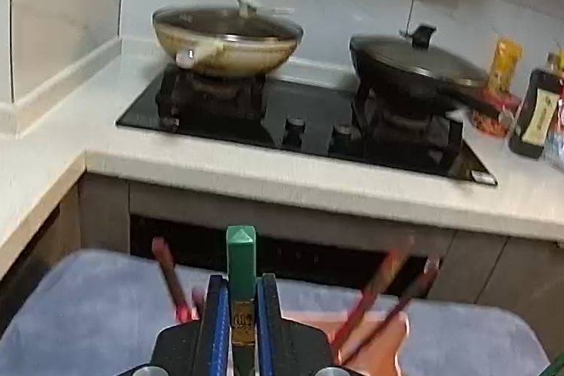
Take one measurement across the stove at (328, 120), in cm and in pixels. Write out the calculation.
Actual span ≈ 71.7 cm
Opposite edges: (144, 90), (467, 144)
Span in pixels = √((467 - 144)² + (144 - 90)²) = 327 px
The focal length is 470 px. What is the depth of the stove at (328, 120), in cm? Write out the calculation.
Distance = focal length × actual span / span in pixels = 470 × 71.7 / 327 = 103.1 cm
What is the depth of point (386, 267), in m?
0.360
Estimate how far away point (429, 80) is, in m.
0.830
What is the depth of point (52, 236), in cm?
67.0
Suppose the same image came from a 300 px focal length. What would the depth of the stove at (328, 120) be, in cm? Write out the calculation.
Distance = focal length × actual span / span in pixels = 300 × 71.7 / 327 = 65.8 cm
